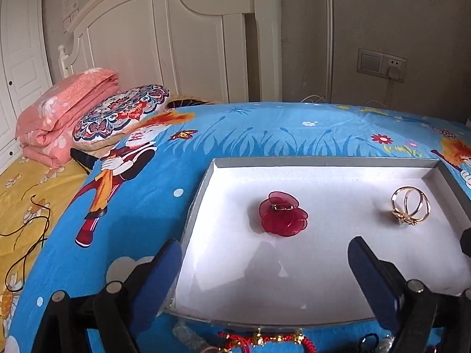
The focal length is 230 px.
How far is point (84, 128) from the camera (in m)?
0.508
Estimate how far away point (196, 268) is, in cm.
17.5
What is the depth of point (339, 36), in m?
0.610
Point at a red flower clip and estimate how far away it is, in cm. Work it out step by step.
Pixel: (283, 217)
Opposite edges: (268, 198), (295, 234)
Span in the image = √((295 - 268)² + (234 - 198)²) = 45 px
Real span ≈ 4.1 cm
Distance = focal length · real span / span in the image = 230 · 4.1 / 45 = 21.0 cm
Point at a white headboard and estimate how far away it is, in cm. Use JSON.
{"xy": [153, 28], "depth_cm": 70.2}
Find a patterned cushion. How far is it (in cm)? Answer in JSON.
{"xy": [102, 127], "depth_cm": 51.9}
